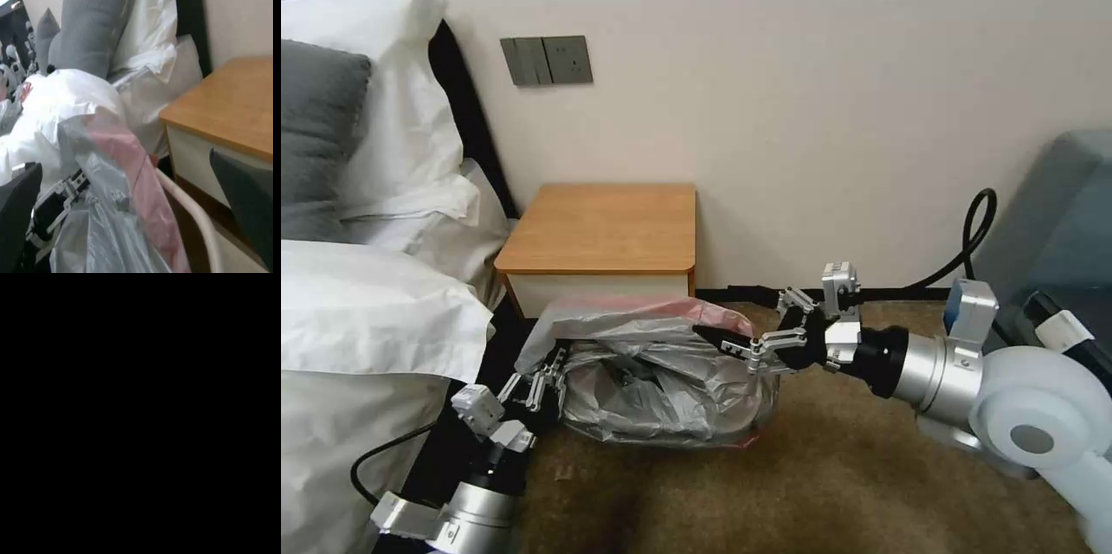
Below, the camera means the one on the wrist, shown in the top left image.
Q1. Say whether the surface at column 212, row 95 sits closer to the lens than the surface at column 222, row 14 does.
A1. yep

Q2. Using depth, how far is the surface at column 174, row 122 from the surface at column 244, row 77?
A2. 205 millimeters

Q3. For this image, determine the depth of the surface at column 82, row 105.
A3. 443 millimeters

Q4. From where this photo was taken, how far away is the surface at column 174, row 122?
A4. 545 millimeters

Q5. Of the surface at column 244, row 77 and the surface at column 268, row 122, which has the smaller depth?
A5. the surface at column 268, row 122

Q6. I want to know how far the surface at column 137, row 31 is from the camera.
A6. 725 millimeters

Q7. Find the real distance, not the image one, between the surface at column 268, row 122 and the surface at column 222, row 14.
A7. 407 millimeters

